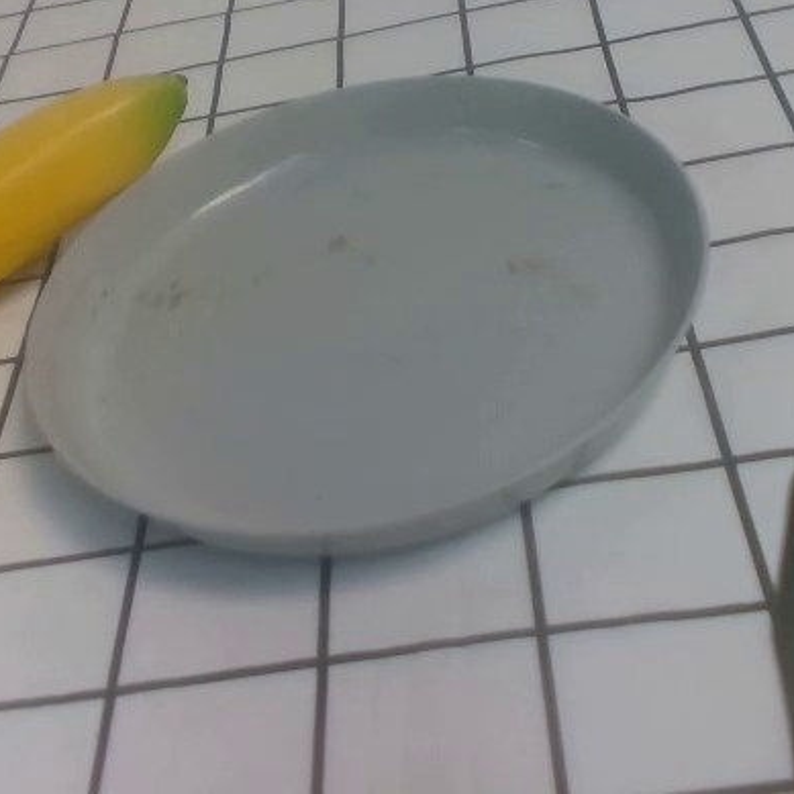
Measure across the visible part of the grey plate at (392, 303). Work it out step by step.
Real size ≈ 17.9 cm
Opposite edges: (31, 403), (704, 234)
Size in pixels = √((704 − 31)² + (403 − 234)²) = 694 px
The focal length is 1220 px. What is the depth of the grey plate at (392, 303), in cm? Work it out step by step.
Distance = focal length × real size / size in pixels = 1220 × 17.9 / 694 = 31.5 cm
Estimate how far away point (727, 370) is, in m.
0.30
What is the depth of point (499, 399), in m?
0.30
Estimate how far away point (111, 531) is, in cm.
30.1
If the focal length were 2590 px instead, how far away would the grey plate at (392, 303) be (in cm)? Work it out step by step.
Distance = focal length × real size / size in pixels = 2590 × 17.9 / 694 = 66.8 cm
